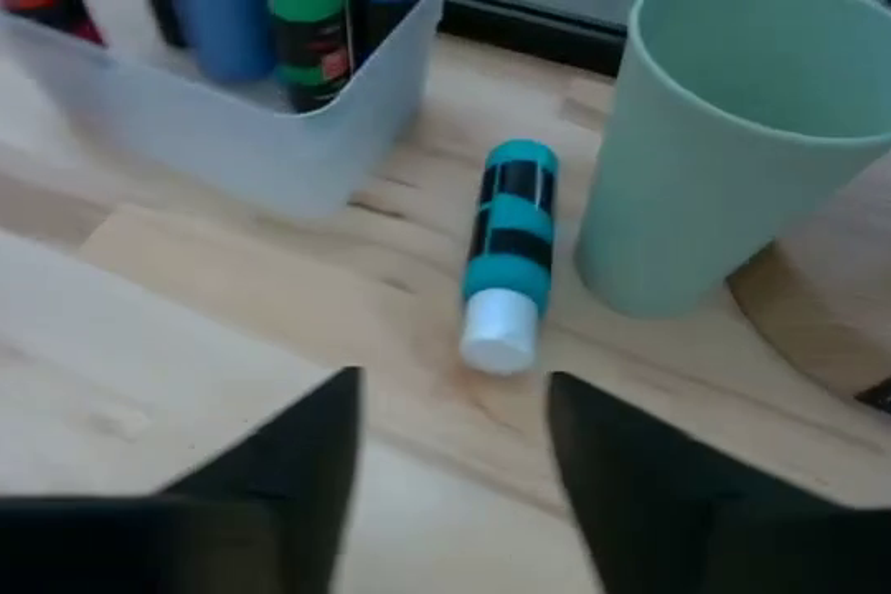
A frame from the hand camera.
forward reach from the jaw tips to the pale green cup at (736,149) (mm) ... 49
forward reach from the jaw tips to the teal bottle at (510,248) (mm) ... 98
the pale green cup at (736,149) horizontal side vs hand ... right
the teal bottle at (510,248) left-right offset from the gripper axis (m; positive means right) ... 0.028
